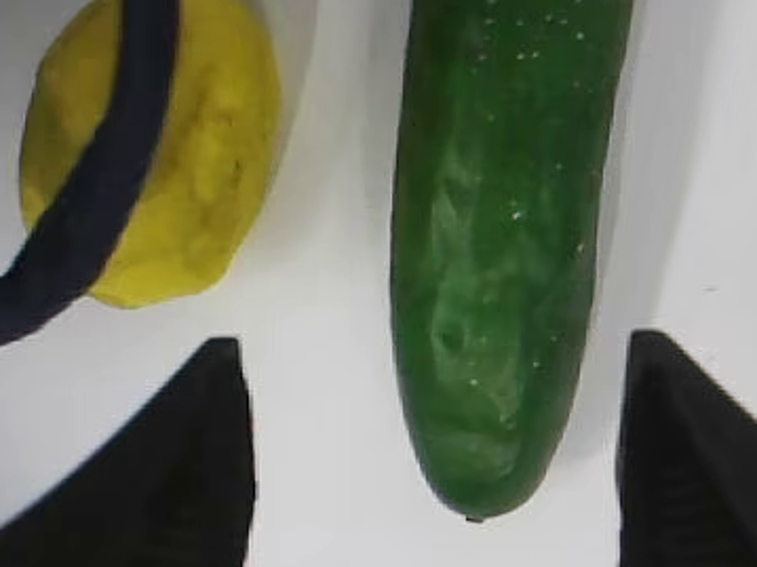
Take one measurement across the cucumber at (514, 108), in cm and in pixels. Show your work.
Actual size ≈ 3.8 cm
Edges: (404, 89), (610, 125)
Size in the image = √((610 - 404)² + (125 - 89)²) = 209 px
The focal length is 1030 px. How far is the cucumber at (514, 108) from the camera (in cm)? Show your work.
Distance = focal length · actual size / size in the image = 1030 · 3.8 / 209 = 18.7 cm
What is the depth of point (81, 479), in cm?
8.6
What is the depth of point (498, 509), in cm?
19.9
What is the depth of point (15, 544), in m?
0.077
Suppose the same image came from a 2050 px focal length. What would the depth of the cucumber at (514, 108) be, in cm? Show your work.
Distance = focal length · actual size / size in the image = 2050 · 3.8 / 209 = 37.3 cm
